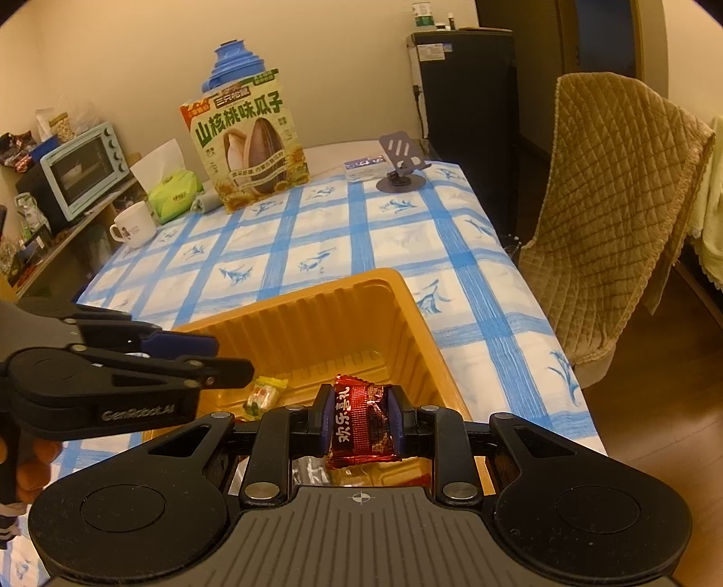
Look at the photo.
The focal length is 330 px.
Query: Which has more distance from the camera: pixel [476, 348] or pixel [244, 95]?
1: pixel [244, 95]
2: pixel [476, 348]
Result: 1
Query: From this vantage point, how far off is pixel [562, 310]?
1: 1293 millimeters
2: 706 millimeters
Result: 2
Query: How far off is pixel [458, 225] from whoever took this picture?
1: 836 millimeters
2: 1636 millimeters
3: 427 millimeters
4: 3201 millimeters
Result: 3
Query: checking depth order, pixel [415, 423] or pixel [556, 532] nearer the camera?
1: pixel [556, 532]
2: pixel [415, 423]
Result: 1
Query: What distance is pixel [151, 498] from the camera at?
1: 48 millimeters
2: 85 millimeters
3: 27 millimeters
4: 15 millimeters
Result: 1
